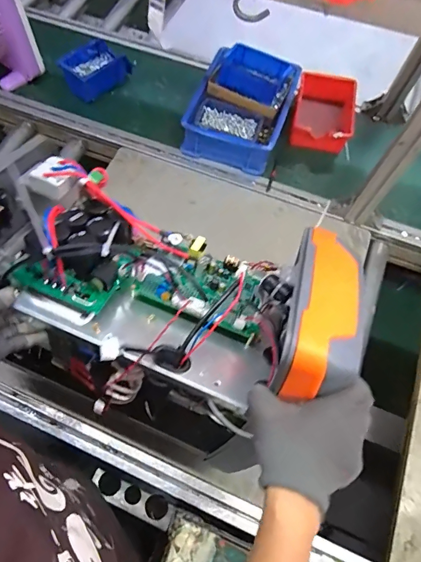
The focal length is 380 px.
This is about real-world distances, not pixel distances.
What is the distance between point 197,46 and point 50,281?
995 millimetres

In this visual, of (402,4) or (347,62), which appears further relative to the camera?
(347,62)

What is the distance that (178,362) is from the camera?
1.452 ft

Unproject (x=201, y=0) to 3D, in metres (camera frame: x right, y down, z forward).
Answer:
(-0.036, -0.793, 1.163)

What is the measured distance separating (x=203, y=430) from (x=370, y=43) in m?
1.110

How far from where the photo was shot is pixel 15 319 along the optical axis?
45.7 centimetres

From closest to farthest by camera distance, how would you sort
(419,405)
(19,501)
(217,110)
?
(19,501), (419,405), (217,110)

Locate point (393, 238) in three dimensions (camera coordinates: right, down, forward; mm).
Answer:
(386, -86, 897)

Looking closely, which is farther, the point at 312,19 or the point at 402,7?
the point at 312,19

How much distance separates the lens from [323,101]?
1047 mm

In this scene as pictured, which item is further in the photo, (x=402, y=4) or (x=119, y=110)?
(x=119, y=110)

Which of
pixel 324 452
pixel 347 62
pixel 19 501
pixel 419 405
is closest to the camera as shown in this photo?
pixel 19 501

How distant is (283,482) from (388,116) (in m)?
0.997

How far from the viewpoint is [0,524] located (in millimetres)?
199

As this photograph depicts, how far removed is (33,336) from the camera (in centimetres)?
45.5

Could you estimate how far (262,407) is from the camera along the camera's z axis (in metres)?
0.370

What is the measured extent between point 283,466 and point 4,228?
1.389 ft

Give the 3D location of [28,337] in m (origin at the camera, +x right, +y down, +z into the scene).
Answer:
(-0.231, 0.072, 0.452)

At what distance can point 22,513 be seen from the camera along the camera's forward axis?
218 mm

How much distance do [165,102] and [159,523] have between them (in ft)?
3.143

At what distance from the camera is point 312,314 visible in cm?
49.5

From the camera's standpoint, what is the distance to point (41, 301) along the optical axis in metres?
0.457

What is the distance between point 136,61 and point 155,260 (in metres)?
0.839
